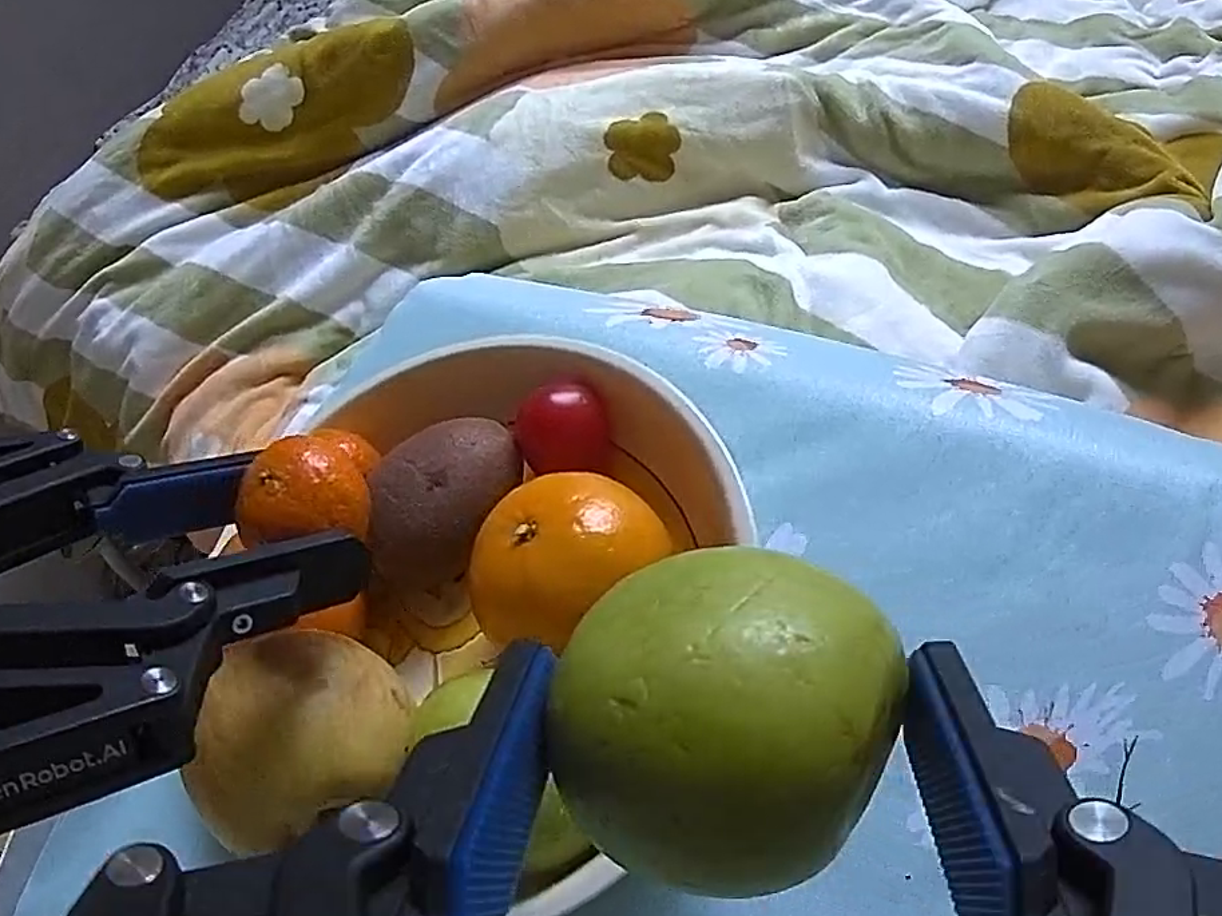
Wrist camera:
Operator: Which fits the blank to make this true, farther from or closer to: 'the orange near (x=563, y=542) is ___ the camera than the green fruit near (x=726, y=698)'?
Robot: farther from
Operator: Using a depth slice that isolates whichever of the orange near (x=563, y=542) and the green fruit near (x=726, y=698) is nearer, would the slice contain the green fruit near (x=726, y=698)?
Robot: yes
